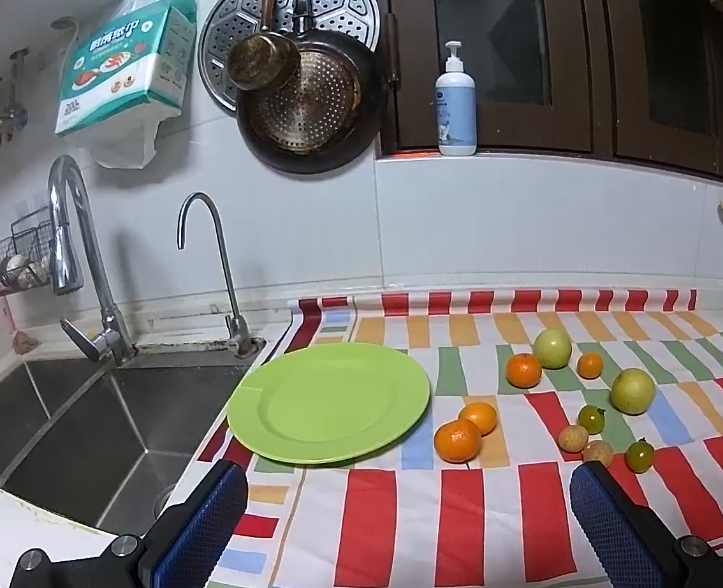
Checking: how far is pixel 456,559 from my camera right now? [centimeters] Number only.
21.9

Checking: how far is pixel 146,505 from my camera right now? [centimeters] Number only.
54.3

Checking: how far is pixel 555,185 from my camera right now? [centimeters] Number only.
54.2

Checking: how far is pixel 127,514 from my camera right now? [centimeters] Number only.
51.9

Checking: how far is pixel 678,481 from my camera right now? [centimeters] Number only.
22.9

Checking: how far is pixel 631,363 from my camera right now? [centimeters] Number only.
41.7

